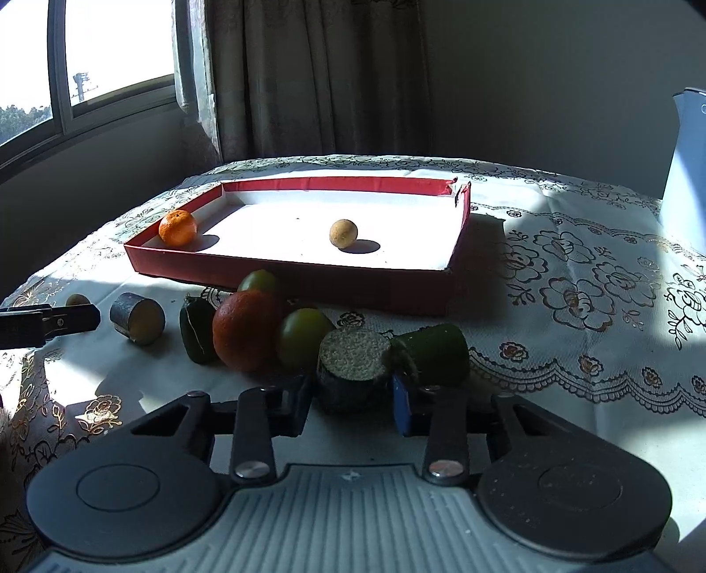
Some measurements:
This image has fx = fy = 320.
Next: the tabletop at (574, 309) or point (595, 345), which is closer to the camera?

I'd say point (595, 345).

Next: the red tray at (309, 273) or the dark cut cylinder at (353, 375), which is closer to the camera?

I'd say the dark cut cylinder.

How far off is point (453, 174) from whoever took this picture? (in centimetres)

It's 47.2cm away.

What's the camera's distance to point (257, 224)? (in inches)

That's 14.1in.

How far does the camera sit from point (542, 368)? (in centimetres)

16.2cm or so.

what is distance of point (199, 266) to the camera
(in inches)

9.9in from the camera.

